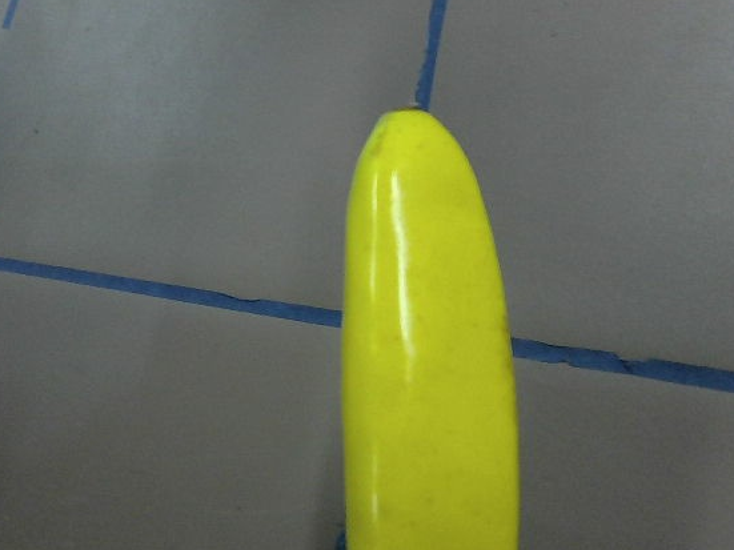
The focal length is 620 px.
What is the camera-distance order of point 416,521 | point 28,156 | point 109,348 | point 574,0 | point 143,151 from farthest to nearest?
1. point 28,156
2. point 143,151
3. point 109,348
4. point 574,0
5. point 416,521

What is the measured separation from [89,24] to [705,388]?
516 millimetres

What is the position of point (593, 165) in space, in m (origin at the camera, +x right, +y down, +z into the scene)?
(0.125, -0.060, 0.339)

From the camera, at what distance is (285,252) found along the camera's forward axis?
393 mm

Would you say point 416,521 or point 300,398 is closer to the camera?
point 416,521

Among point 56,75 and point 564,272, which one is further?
point 56,75

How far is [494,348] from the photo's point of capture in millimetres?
129

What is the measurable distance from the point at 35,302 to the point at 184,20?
0.789 feet

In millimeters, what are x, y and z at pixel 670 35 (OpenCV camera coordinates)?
(170, -134, 341)

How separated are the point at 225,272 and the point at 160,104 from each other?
150 millimetres

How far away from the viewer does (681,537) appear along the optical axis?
287 millimetres

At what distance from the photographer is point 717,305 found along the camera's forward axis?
30.4 cm

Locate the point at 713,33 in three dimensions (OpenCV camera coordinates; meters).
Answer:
(0.190, -0.132, 0.333)

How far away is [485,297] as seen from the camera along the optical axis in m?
0.132

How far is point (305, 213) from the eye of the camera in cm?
39.4

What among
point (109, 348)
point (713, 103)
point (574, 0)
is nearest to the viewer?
point (713, 103)

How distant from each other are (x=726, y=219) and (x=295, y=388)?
252 mm

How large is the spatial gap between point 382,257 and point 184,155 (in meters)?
0.345

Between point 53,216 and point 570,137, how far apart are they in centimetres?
37.6

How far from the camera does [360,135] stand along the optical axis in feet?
1.292

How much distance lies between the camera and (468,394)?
0.123 metres

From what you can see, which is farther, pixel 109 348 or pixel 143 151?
pixel 143 151

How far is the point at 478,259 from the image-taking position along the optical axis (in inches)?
5.28
